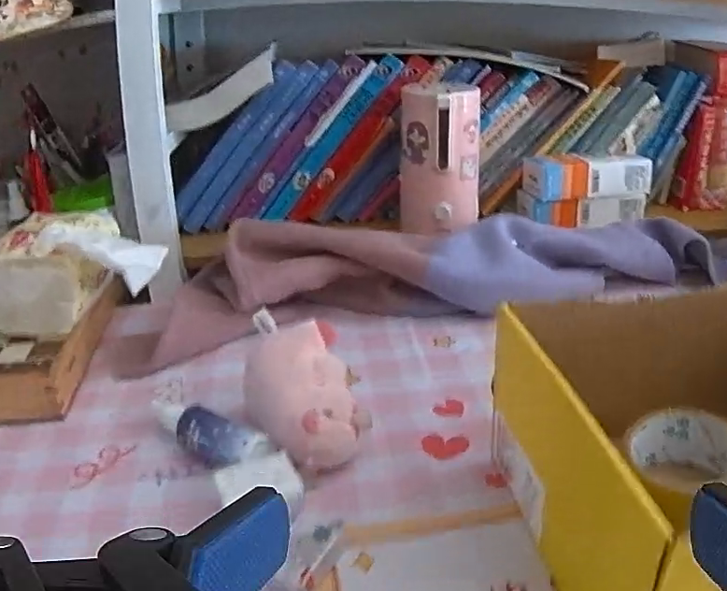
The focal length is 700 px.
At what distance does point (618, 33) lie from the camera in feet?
2.790

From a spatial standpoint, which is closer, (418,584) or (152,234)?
(418,584)

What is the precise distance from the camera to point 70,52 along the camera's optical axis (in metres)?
0.874

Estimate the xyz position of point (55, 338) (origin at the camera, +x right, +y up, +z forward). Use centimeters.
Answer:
(-26.3, -3.3, 55.0)

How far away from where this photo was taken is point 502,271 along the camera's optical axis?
0.637 meters

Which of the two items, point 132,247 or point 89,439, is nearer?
point 89,439

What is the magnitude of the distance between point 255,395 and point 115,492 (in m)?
0.121

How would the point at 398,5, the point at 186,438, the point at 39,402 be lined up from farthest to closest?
the point at 398,5 → the point at 39,402 → the point at 186,438

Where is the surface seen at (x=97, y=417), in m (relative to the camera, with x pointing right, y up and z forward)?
(-0.218, -0.094, 0.531)

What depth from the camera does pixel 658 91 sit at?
78.7 centimetres

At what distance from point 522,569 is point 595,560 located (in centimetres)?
8.1

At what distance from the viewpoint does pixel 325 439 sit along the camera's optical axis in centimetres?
43.7

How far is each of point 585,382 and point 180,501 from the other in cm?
28.0

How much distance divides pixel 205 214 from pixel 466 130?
1.009 feet

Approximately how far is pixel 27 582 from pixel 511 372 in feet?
1.129

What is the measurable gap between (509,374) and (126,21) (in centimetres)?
48.7

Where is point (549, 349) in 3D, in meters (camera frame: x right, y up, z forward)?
(0.117, -0.034, 0.427)

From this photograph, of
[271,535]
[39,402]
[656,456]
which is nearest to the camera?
[271,535]

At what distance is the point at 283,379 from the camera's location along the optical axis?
1.503 feet

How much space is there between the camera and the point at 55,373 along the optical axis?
52.1cm

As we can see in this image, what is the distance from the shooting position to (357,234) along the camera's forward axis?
65.0cm

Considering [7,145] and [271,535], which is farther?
[7,145]

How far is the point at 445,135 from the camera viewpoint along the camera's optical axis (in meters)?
0.673
